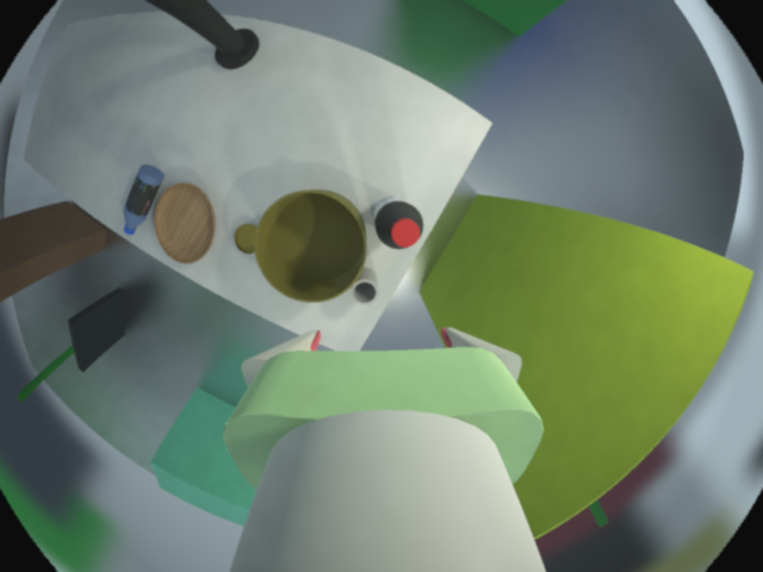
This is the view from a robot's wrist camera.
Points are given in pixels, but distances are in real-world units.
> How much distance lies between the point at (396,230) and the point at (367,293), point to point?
21.7 cm
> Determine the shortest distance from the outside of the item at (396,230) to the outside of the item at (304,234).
1.6 cm
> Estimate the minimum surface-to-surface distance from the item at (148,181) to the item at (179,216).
1.5 cm
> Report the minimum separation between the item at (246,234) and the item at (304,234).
2.4 cm
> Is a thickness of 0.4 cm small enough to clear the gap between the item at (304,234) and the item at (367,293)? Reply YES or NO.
YES
